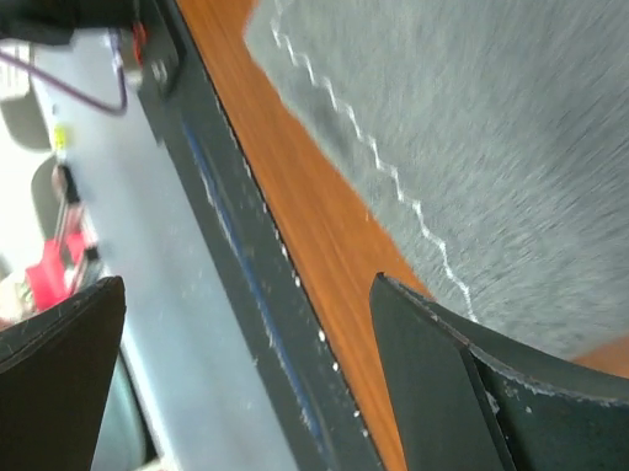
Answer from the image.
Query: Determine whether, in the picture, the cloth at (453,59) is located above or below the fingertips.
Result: In the picture, the cloth at (453,59) is above the fingertips.
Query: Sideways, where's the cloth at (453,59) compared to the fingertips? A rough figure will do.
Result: For the cloth at (453,59): 3 in to the right.
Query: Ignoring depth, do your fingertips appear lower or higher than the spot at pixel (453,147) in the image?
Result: The fingertips are lower in the image.
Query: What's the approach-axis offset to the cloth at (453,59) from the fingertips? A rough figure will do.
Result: Approximately 4 in.
